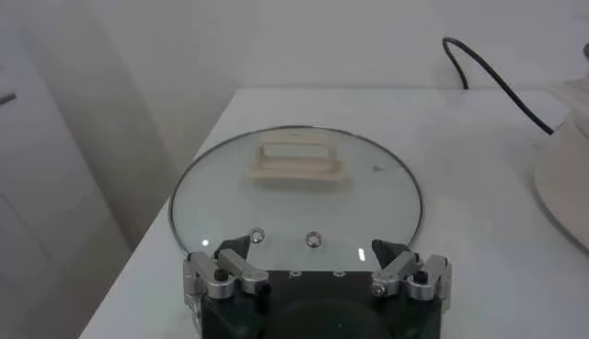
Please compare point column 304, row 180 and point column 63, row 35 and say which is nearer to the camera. Point column 304, row 180
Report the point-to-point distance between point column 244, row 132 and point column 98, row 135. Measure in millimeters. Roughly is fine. 466 mm
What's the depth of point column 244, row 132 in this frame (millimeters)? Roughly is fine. 471 mm
